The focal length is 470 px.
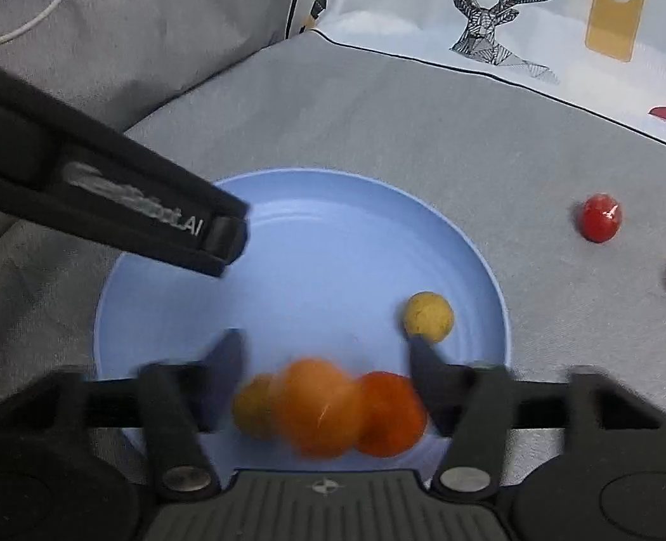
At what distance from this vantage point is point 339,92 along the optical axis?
395 mm

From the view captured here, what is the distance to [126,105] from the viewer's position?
11.32 inches

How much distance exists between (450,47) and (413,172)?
0.773 ft

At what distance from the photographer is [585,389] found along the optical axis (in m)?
0.080

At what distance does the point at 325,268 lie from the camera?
26.1cm

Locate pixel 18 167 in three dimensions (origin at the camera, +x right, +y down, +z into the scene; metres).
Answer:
(-0.048, -0.015, 0.060)

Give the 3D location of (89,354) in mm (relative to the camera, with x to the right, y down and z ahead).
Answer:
(-125, 45, 221)

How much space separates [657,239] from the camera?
294mm

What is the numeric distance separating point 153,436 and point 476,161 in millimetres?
326

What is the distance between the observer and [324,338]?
0.768ft

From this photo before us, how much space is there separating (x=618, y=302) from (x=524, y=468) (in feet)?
0.448

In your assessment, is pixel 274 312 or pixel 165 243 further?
pixel 274 312

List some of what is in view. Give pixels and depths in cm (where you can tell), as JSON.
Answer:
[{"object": "yellow-brown fruit", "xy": [252, 405], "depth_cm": 19.1}, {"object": "small orange fruit", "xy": [391, 414], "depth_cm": 18.5}, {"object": "blurred orange fruit", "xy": [319, 405]}, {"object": "light blue plate", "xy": [332, 262], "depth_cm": 26.2}]

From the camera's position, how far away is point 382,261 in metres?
0.263

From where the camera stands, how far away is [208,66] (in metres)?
0.352

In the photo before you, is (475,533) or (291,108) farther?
(291,108)

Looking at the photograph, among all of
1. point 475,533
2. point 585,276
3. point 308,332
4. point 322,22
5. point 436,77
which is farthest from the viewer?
point 322,22

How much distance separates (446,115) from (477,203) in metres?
0.108
